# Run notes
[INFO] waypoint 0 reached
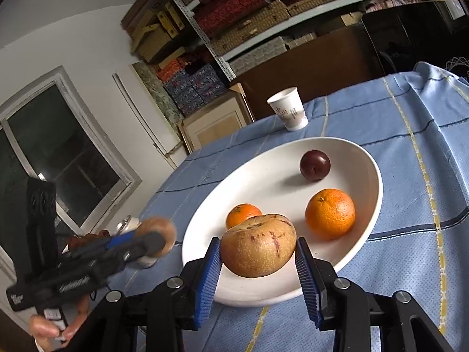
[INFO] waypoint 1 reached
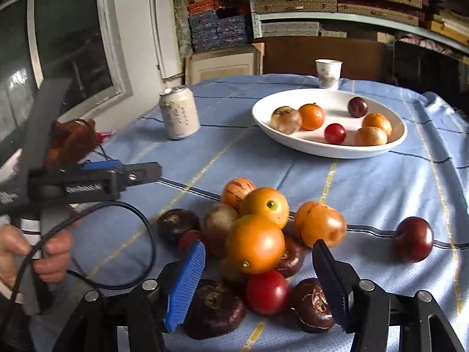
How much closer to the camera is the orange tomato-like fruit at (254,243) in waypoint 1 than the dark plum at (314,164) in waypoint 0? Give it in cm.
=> 14.3
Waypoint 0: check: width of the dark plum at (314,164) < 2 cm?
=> no
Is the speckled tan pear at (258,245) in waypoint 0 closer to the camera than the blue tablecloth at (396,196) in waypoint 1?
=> yes
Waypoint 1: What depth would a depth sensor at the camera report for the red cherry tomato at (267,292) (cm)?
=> 12.5
